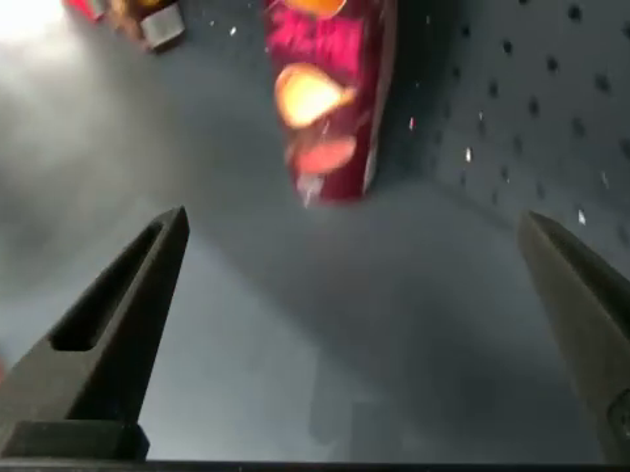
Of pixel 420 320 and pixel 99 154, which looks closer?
pixel 420 320

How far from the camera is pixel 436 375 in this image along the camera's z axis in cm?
25.2

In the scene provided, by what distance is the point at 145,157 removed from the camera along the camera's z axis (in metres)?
0.368

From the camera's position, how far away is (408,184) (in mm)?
335

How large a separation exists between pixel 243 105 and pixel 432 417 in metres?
0.309

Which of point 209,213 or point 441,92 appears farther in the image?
point 209,213

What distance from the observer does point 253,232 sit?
31.9 centimetres

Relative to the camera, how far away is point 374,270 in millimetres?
295

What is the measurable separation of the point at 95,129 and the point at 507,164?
0.349 m

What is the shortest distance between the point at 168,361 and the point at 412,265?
17.0 cm

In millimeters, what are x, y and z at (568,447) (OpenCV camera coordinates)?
(136, 114, 225)

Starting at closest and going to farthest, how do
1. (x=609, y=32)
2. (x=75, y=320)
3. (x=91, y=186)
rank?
(x=75, y=320) → (x=609, y=32) → (x=91, y=186)

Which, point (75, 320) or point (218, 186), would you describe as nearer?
point (75, 320)

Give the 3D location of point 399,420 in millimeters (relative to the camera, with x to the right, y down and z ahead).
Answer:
(48, 103, 239)

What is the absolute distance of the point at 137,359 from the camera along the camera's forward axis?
0.294 feet

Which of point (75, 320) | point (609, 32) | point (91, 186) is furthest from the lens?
point (91, 186)

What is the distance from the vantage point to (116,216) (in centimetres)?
33.2

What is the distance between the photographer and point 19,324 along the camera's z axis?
28.3 cm

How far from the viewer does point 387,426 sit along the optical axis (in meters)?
0.237

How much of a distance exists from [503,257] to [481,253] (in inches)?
0.59

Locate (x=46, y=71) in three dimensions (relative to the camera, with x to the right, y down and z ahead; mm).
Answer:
(-279, -171, 449)

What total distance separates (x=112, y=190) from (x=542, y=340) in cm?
33.1

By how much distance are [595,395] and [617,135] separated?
0.190m
